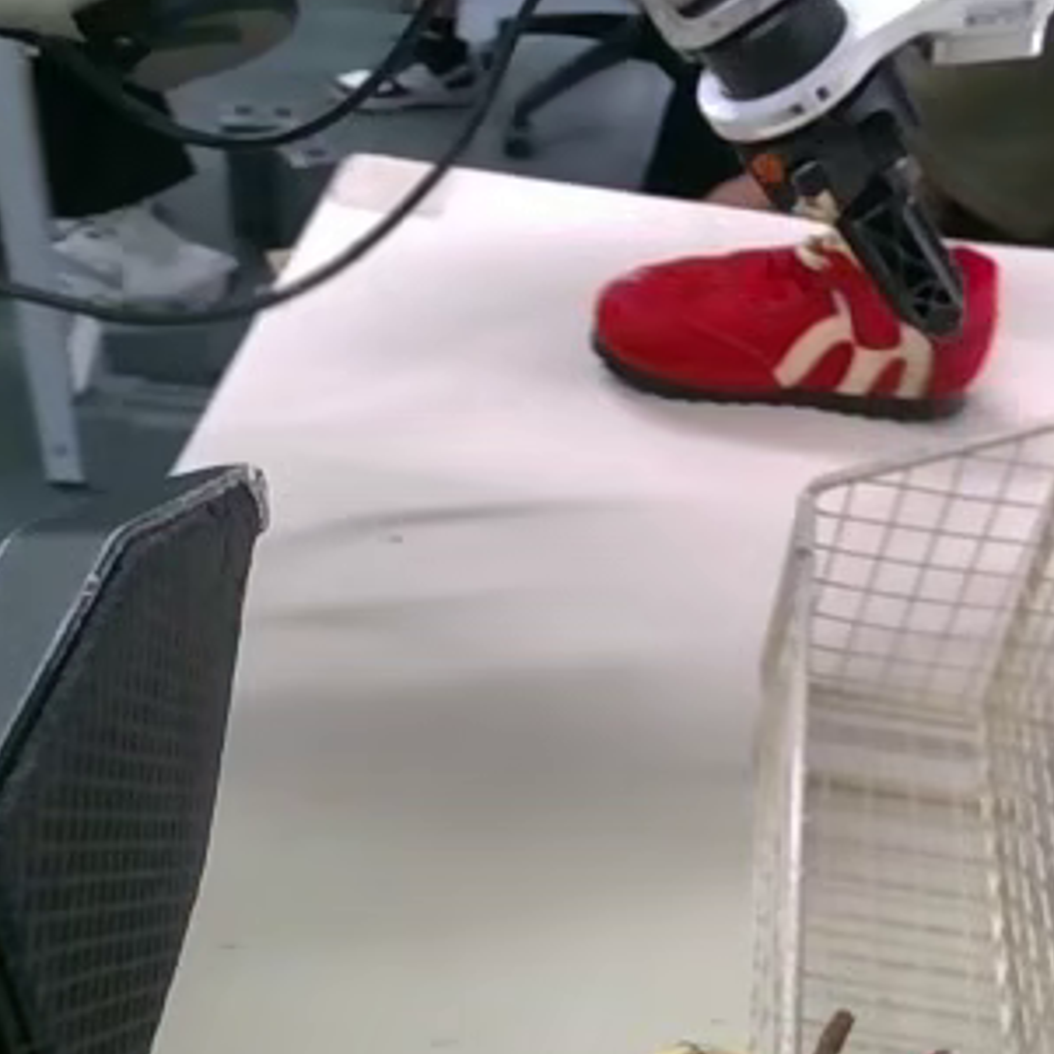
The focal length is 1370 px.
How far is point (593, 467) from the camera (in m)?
0.514
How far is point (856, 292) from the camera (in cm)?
53.5
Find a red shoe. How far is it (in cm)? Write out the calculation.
Location: (779, 323)
Edge pixels: (595, 309), (994, 339)
Apparent size = √((994 - 595)² + (339 - 309)²) = 400 px
Real size ≈ 16.1 cm
Depth = focal length · real size / apparent size = 1370 · 16.1 / 400 = 55.1 cm
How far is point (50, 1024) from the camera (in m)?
0.065
